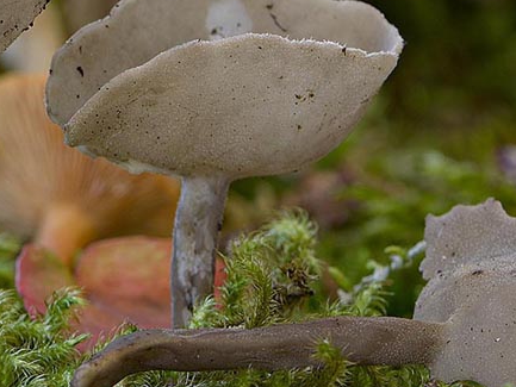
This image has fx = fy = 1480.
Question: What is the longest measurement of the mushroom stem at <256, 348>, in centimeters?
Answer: 2.9 cm

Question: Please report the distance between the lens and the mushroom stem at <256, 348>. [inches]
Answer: 4.6 in

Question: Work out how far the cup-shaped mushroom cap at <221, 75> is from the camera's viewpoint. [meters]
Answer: 0.113 m

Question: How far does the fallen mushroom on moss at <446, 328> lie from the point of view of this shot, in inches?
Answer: 4.8 in

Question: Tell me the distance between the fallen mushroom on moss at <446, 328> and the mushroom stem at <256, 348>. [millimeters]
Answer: 17 mm

